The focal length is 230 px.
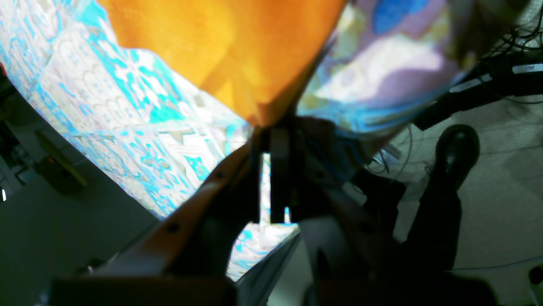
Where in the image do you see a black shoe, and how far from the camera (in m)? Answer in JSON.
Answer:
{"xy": [455, 148], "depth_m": 0.722}

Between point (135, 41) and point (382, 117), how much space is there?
138mm

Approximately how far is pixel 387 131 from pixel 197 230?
7.3 cm

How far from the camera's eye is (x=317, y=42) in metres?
0.074

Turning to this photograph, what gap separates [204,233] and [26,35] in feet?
1.128

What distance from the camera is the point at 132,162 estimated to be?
0.312 m

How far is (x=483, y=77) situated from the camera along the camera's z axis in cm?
58.8

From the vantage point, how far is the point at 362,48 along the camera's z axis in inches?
2.82

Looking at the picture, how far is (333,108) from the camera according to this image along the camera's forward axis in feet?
0.294

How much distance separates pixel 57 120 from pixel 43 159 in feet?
7.482

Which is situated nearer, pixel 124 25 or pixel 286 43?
pixel 286 43

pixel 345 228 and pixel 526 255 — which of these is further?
pixel 526 255

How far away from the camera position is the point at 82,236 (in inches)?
76.11

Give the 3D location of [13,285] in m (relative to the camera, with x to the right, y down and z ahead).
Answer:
(-2.019, 1.001, 1.714)

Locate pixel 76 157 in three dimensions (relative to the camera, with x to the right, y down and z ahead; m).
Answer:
(-1.818, 0.022, 2.085)

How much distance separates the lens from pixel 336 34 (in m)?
0.073

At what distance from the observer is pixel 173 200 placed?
312 mm

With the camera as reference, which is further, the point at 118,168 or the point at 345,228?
the point at 118,168
